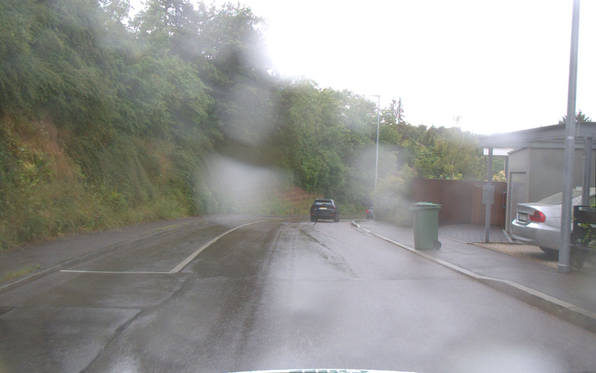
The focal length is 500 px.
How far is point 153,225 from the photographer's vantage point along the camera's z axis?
17708 mm

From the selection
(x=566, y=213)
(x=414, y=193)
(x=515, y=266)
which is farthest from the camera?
(x=414, y=193)

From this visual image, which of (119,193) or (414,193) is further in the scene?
(414,193)

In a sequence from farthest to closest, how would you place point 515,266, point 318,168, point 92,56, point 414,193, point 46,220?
point 318,168 → point 414,193 → point 92,56 → point 46,220 → point 515,266

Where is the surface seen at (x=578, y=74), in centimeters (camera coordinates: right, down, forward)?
(449, -170, 817)

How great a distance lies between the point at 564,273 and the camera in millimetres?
7836

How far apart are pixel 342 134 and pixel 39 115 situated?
59.5 meters

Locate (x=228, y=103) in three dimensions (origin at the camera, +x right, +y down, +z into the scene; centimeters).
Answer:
(-582, -590, 3902)

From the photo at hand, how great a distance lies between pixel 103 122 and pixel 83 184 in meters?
6.45

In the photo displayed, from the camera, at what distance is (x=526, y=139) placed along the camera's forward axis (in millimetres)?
10438

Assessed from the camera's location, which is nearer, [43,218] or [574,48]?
[574,48]

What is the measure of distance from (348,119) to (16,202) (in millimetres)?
70670

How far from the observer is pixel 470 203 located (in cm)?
2110

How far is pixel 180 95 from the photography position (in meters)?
28.5

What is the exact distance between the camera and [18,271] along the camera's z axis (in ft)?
24.1

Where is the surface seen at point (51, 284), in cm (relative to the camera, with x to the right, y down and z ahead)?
(-360, 138, 720)

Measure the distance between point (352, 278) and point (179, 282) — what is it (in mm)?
2787

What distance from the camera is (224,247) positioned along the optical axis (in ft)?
39.1

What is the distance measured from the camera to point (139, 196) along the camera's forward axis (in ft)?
63.4

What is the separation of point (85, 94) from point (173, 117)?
14.7m

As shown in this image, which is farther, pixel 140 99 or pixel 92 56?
pixel 140 99

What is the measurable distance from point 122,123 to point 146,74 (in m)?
3.95

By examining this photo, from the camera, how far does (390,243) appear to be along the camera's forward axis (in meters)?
14.0
